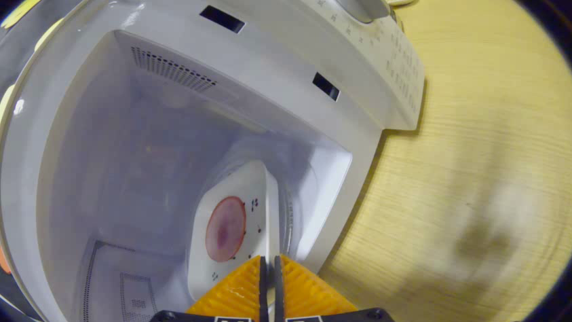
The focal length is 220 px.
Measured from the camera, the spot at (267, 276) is 114mm away.
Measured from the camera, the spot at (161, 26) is 70mm away.
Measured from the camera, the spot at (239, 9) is 83mm away.
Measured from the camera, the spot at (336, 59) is 110mm away.
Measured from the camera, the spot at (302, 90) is 123mm away.
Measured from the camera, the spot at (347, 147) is 155mm away.
